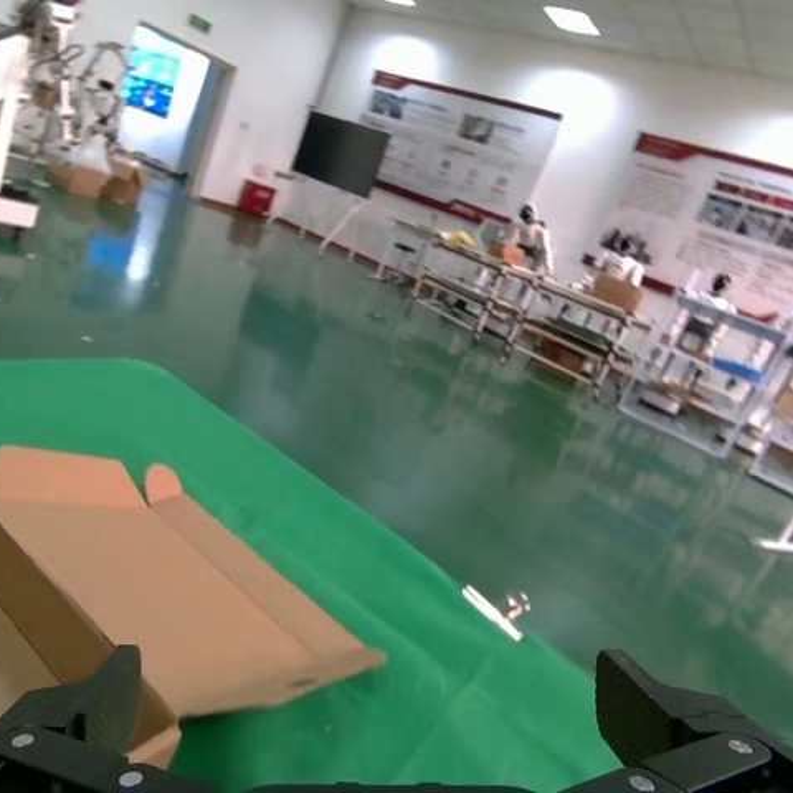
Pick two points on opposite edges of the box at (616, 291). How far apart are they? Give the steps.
Physical size ≈ 32.8 cm
Endpoints: (596, 282), (639, 302)
Apparent size = √((639 − 596)² + (302 − 282)²) = 47 px
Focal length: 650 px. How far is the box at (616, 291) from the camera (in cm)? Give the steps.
Distance from the camera = focal length × physical size / apparent size = 650 × 32.8 / 47 = 453.6 cm
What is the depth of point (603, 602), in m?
2.19
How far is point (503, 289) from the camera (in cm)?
541.2
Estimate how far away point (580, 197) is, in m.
5.39
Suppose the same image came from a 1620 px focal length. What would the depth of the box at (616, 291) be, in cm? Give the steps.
Distance from the camera = focal length × physical size / apparent size = 1620 × 32.8 / 47 = 1130.6 cm
